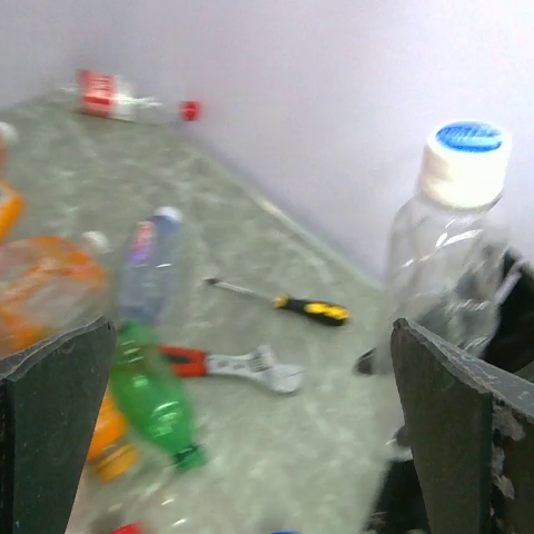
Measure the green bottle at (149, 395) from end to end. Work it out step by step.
Real span ≈ 14.7 cm
Endpoints: (118, 334), (187, 469)
Span in pixels = √((187 - 118)² + (469 - 334)²) = 152 px
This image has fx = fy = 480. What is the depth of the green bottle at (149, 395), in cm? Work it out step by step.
Depth = focal length · real span / span in pixels = 480 · 14.7 / 152 = 46.4 cm
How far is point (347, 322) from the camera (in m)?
0.696
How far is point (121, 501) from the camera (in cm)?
43.6
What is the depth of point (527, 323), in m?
0.289
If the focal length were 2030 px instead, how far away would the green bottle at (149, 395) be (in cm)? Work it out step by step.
Depth = focal length · real span / span in pixels = 2030 · 14.7 / 152 = 196.3 cm
